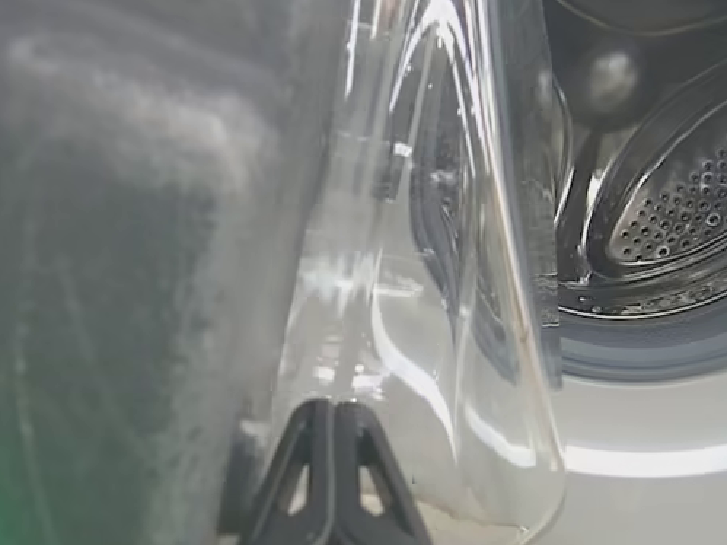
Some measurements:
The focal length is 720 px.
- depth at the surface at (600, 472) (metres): 0.51
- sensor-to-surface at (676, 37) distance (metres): 0.41
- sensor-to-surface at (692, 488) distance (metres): 0.51
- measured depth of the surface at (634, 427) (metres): 0.51
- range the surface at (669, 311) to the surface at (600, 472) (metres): 0.12
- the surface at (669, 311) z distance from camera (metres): 0.49
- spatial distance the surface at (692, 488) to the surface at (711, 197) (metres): 0.20
